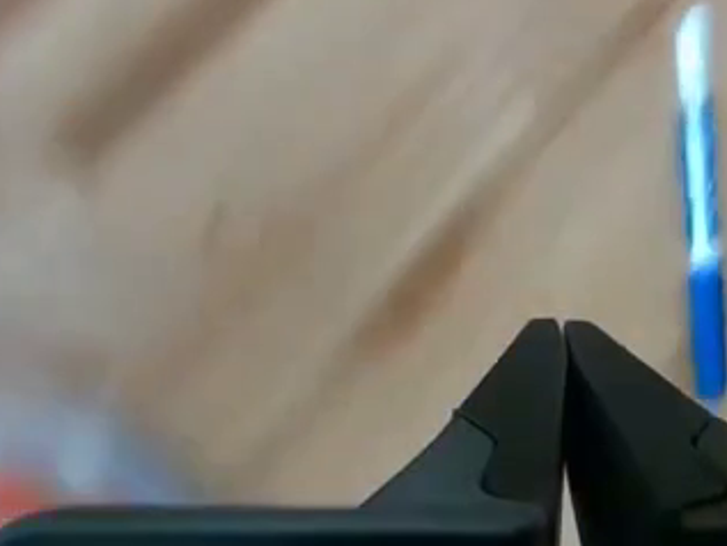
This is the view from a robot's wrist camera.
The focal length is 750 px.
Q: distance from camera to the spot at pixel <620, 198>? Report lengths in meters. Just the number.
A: 0.252
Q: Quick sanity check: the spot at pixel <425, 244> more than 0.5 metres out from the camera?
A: No
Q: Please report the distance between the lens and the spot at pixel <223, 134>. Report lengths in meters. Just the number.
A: 0.240
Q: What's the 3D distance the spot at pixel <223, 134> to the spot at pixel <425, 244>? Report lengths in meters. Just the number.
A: 0.072
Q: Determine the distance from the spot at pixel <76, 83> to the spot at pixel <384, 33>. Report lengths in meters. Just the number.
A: 0.093
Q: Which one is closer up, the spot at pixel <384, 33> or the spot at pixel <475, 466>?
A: spot at pixel <475, 466>
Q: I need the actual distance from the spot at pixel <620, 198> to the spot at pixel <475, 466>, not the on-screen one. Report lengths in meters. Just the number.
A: 0.209
